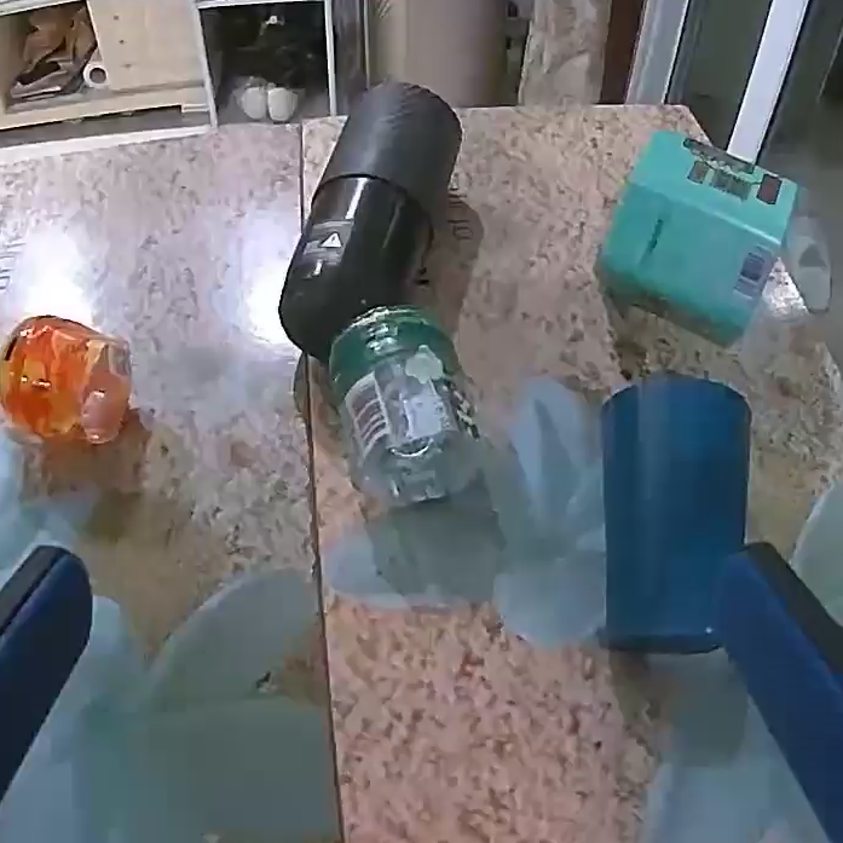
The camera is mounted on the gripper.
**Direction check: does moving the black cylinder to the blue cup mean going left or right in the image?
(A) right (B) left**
A

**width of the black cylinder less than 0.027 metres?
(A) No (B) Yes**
A

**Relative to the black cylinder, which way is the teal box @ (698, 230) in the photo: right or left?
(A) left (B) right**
B

